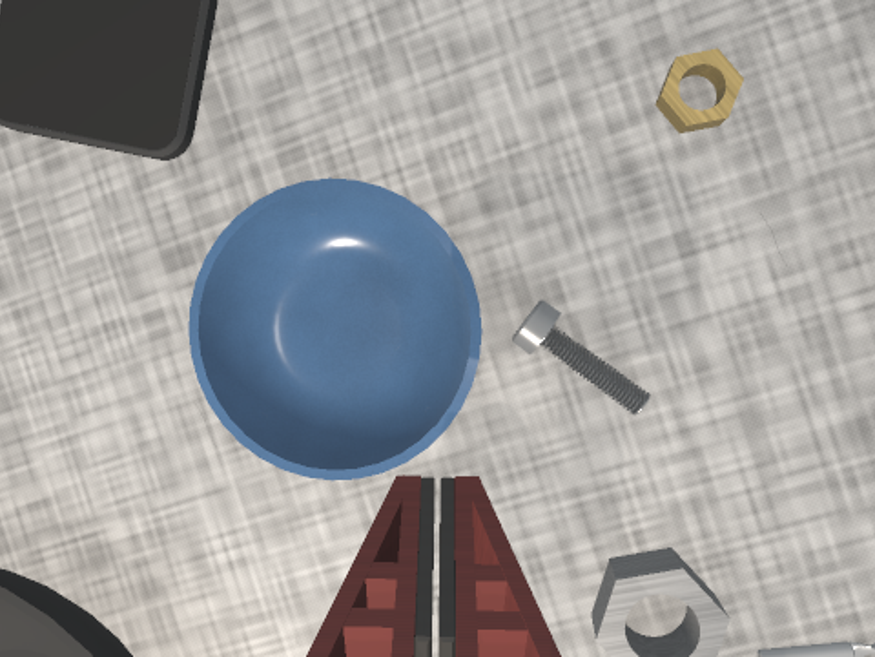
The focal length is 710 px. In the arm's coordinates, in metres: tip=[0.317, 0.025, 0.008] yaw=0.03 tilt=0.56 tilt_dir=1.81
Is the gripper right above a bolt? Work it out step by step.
Bolt: pixel (576, 356)
Going straight down, the gripper lands at: (476, 415)
Error right in the picture ≈ 0.030 m
Error up in the picture ≈ 0.020 m
Picture right, in the arm's axes = (cos(yaw), sin(yaw)) = (cos(0.03), sin(0.03)) = (1.000, 0.030)
Picture up, in the arm's axes = (-sin(yaw), cos(yaw)) = (-0.030, 1.000)
Move = error right × picture right + error up × picture up = 0.030 × (1.000, 0.030) + 0.020 × (-0.030, 1.000) = (0.029, 0.021) m
New position = tip + move = (0.317, 0.025) + (0.029, 0.021) = (0.346, 0.046) m
Length of the move = √(0.029² + 0.021²) = 0.036 m
Lined up (within 0.02 m)? 0.036 ≥ 0.02, so no
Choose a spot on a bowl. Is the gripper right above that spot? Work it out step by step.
Bowl: pixel (334, 329)
Going straight down, the gripper lands at: (476, 415)
Error right in the picture ≈ -0.044 m
Error up in the picture ≈ 0.026 m
Picture right, in the arm's axes = (cos(yaw), sin(yaw)) = (cos(0.03), sin(0.03)) = (1.000, 0.030)
Picture up, in the arm's axes = (-sin(yaw), cos(yaw)) = (-0.030, 1.000)
Move = error right × picture right + error up × picture up = -0.044 × (1.000, 0.030) + 0.026 × (-0.030, 1.000) = (-0.045, 0.025) m
New position = tip + move = (0.317, 0.025) + (-0.045, 0.025) = (0.272, 0.050) m
Length of the move = √((-0.045)² + 0.025²) = 0.051 m
Lined up (within 0.02 m)? 0.051 ≥ 0.02, so no
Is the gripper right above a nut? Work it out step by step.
Nut: pixel (657, 579)
Going straight down, the gripper lands at: (476, 415)
Error right in the picture ≈ 0.053 m
Error up in the picture ≈ -0.041 m
Picture right, in the arm's axes = (cos(yaw), sin(yaw)) = (cos(0.03), sin(0.03)) = (1.000, 0.030)
Picture up, in the arm's axes = (-sin(yaw), cos(yaw)) = (-0.030, 1.000)
Move = error right × picture right + error up × picture up = 0.053 × (1.000, 0.030) + (-0.041) × (-0.030, 1.000) = (0.054, -0.039) m
New position = tip + move = (0.317, 0.025) + (0.054, -0.039) = (0.371, -0.014) m
Length of the move = √(0.054² + (-0.039)²) = 0.067 m
Lined up (within 0.02 m)? 0.067 ≥ 0.02, so no
